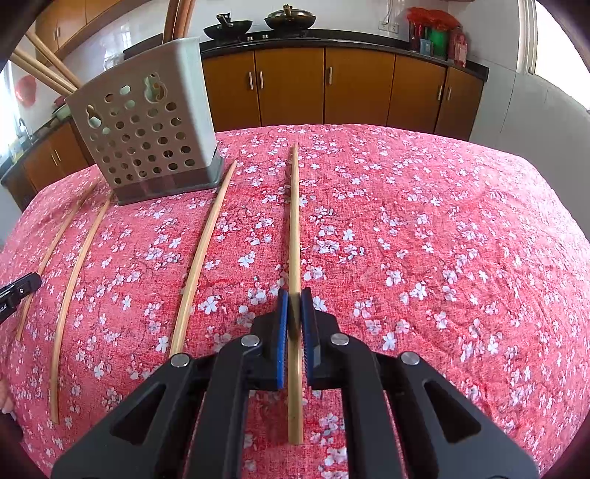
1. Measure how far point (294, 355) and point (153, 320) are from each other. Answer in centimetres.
8.8 cm
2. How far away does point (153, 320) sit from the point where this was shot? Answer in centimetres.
11.4 cm
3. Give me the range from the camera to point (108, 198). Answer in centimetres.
20.3 cm
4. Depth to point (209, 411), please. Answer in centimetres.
4.2 cm
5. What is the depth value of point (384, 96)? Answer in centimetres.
105.7 cm
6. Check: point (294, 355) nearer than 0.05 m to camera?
no
